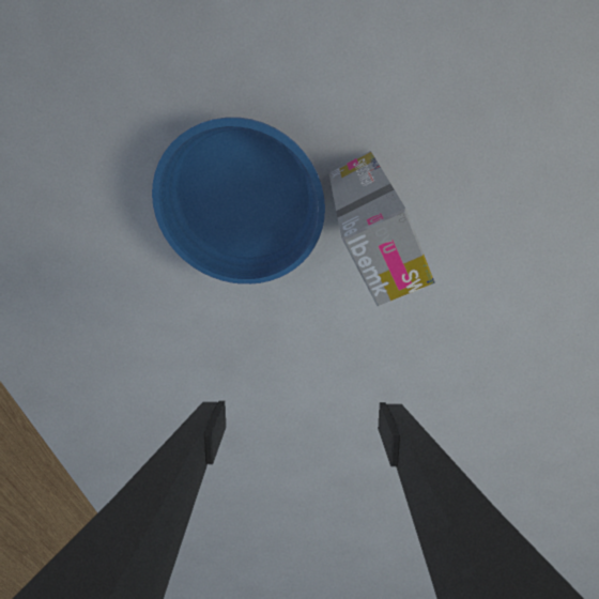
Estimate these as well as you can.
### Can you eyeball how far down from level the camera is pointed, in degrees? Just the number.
55

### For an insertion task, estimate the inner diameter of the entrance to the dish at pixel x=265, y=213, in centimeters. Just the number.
8

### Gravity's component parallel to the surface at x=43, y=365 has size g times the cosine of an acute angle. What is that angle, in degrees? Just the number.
90

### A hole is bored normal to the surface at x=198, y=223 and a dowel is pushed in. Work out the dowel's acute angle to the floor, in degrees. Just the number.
90

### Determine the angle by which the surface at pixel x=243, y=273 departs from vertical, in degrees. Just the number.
9

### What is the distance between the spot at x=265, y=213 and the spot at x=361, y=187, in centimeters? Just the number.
7

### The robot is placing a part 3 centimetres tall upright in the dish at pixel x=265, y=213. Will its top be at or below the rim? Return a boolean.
false

